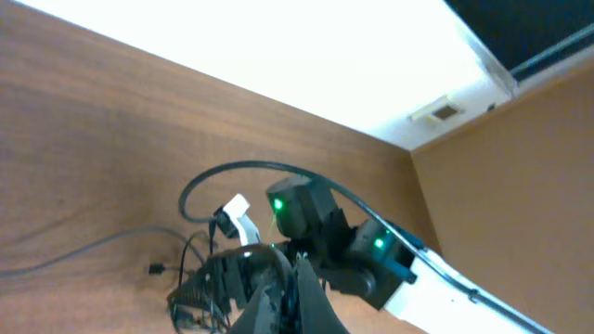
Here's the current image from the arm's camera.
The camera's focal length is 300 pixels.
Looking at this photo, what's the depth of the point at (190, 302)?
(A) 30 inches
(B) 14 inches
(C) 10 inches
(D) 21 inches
B
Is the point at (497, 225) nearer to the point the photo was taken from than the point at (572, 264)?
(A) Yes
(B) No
B
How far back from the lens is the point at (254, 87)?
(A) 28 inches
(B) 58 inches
A
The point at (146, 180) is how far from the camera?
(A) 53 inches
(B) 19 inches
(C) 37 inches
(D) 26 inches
B
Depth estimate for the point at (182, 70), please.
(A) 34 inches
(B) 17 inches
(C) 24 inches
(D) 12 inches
C
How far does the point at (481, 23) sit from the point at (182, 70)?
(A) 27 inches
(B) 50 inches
A
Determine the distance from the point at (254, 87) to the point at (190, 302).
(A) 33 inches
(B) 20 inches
B
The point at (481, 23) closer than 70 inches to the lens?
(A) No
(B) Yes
B
